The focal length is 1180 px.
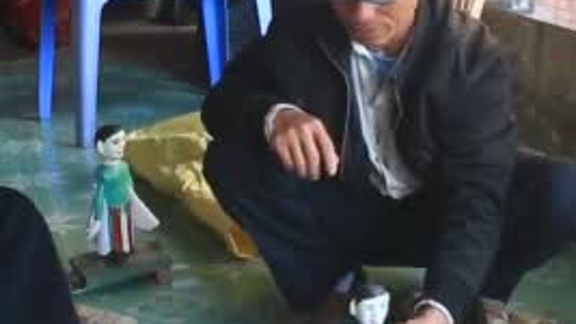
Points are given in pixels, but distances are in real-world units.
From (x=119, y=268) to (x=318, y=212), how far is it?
20.9 inches

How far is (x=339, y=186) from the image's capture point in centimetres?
203

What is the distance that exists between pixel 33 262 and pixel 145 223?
822 mm

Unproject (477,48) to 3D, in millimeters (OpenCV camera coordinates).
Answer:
(308, -183, 1961)

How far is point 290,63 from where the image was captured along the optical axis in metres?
1.98

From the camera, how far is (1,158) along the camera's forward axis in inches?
131

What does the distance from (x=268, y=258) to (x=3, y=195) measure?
54 centimetres

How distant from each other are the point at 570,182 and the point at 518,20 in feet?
3.37

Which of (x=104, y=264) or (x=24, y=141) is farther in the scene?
(x=24, y=141)

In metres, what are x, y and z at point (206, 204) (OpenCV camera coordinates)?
(-0.18, 0.09, 2.65)

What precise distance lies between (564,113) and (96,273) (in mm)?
1129

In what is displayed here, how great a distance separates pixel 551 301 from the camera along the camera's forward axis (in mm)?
2285

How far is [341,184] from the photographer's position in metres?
2.03

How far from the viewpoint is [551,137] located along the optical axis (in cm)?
280

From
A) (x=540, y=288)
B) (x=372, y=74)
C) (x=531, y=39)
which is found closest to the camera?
(x=372, y=74)

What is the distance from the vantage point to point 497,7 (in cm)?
307

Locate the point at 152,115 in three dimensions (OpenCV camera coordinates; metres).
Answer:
(-0.45, -0.15, 3.88)

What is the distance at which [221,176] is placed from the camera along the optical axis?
2061mm

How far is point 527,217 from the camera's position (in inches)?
78.7

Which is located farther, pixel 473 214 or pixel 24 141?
pixel 24 141

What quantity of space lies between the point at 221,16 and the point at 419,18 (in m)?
2.08

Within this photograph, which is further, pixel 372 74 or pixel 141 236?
pixel 141 236

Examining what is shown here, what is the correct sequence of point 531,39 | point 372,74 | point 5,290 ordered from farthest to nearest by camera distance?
point 531,39 > point 372,74 > point 5,290
